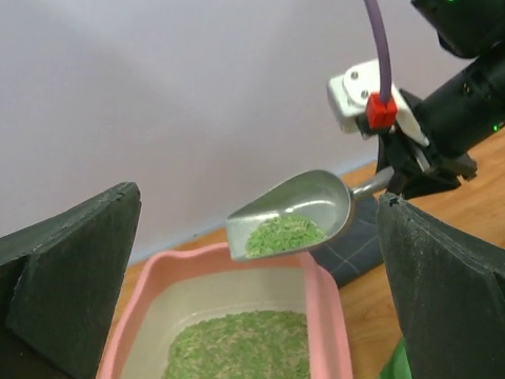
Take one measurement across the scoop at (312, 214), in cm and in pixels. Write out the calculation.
Actual size ≈ 7.5 cm
Edge pixels: (293, 176), (326, 241)
Apparent size = √((326 − 293)² + (241 − 176)²) = 73 px
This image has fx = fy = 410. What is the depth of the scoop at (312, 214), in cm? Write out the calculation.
Distance = focal length × actual size / apparent size = 410 × 7.5 / 73 = 42.1 cm
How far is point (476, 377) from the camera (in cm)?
8.0
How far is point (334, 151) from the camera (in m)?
0.893
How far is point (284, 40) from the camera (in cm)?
75.7
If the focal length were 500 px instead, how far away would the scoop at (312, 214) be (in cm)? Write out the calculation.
Distance = focal length × actual size / apparent size = 500 × 7.5 / 73 = 51.4 cm
